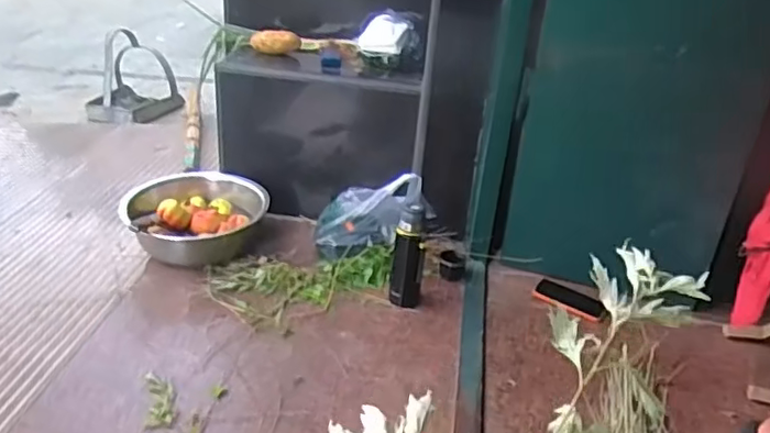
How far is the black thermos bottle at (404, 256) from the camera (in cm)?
148.4
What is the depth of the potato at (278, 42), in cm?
184.4
